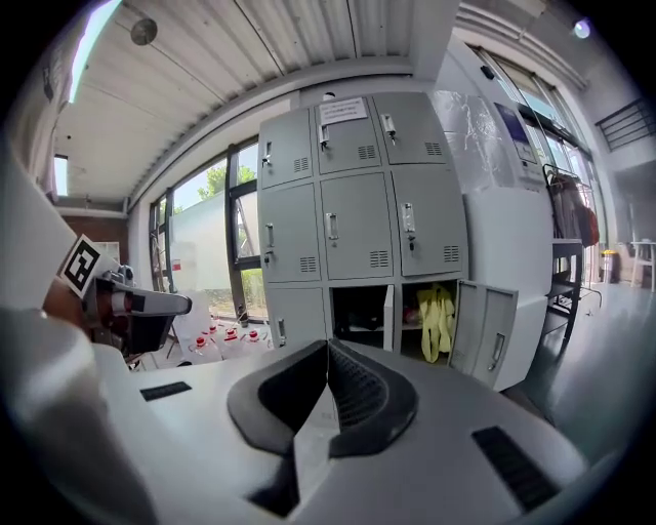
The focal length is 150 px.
distance camera pixel (272,228)
Roughly is fine.
=> approx. 67cm
Report the depth value at the yellow cloth. Roughly is fine.
=> approx. 59cm
